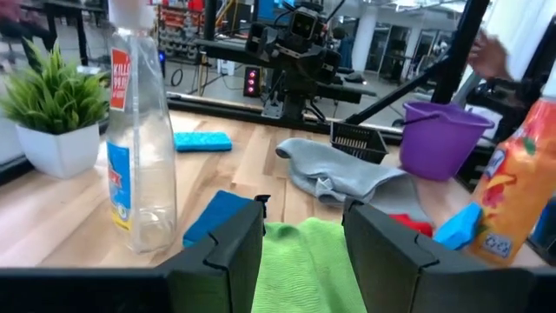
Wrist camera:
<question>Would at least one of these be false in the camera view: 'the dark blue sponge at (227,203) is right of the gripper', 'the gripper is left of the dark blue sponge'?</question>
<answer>Yes.</answer>
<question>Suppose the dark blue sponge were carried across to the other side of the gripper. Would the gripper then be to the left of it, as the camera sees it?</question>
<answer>Yes.</answer>
